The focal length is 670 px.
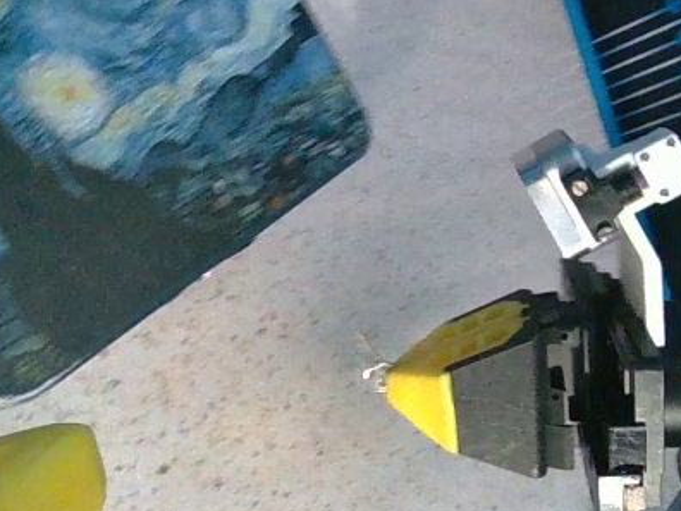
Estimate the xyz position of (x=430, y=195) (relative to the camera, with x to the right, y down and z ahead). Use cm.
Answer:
(5.7, -3.8, 41.8)

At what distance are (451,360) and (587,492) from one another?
271mm

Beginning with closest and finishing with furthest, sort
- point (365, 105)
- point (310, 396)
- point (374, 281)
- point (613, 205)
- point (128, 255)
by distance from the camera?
1. point (128, 255)
2. point (613, 205)
3. point (310, 396)
4. point (374, 281)
5. point (365, 105)

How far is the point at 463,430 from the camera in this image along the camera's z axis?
0.26m

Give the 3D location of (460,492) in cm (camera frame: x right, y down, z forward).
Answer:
(6.6, 12.9, 36.8)

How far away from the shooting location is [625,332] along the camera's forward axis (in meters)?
0.23

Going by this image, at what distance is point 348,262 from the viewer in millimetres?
351

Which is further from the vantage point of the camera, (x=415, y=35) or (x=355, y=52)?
(x=415, y=35)

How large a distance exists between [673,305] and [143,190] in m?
0.20

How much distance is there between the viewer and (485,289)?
0.43m

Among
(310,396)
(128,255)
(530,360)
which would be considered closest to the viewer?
(128,255)

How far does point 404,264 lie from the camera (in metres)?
0.38

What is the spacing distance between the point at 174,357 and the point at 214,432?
1.35 inches

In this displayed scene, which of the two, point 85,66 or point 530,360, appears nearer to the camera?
point 85,66

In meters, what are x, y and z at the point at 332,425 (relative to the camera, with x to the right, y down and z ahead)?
(-0.003, 0.079, 0.317)

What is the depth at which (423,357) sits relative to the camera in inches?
10.83

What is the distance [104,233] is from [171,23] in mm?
74

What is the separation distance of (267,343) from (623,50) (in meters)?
0.59

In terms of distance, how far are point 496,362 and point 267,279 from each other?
11.6 centimetres

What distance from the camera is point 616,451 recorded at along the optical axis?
0.22 m

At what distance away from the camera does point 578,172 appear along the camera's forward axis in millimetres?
221

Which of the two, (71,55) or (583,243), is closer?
(71,55)

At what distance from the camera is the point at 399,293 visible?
37.4 centimetres
